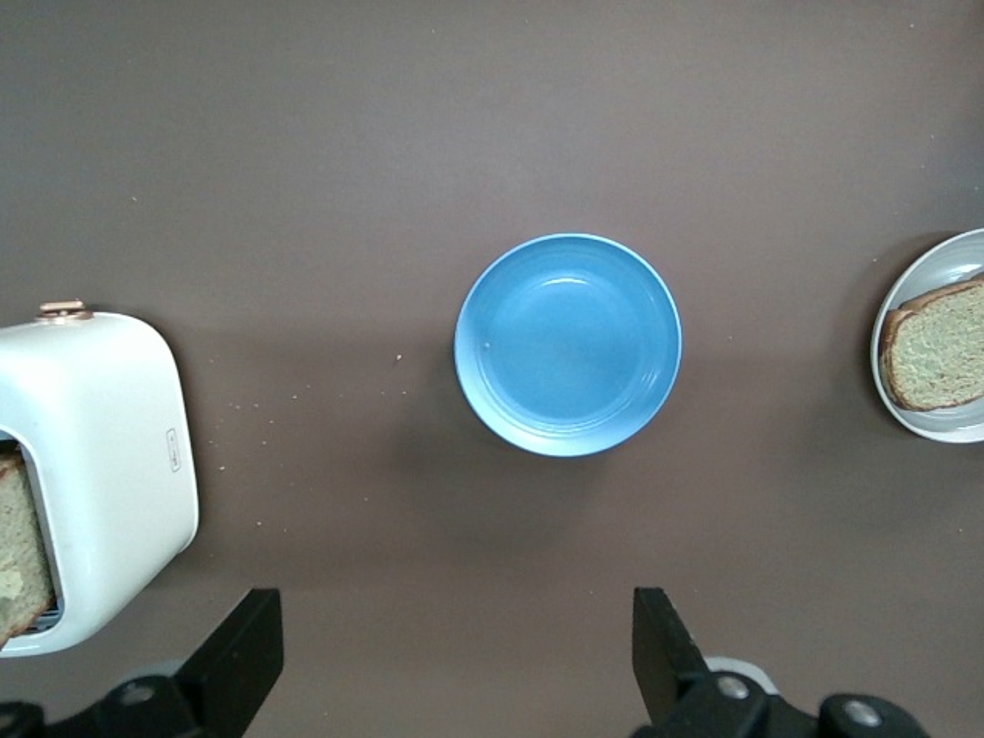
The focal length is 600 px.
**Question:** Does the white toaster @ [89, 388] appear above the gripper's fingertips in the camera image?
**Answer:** Yes.

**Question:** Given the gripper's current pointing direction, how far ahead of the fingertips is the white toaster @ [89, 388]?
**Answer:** Still 0.247 m.

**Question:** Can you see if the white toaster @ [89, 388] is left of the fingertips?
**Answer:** Yes

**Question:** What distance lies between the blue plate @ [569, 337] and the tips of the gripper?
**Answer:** About 0.389 m straight-line.

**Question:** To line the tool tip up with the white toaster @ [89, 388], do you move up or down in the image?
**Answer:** The gripper should go up.

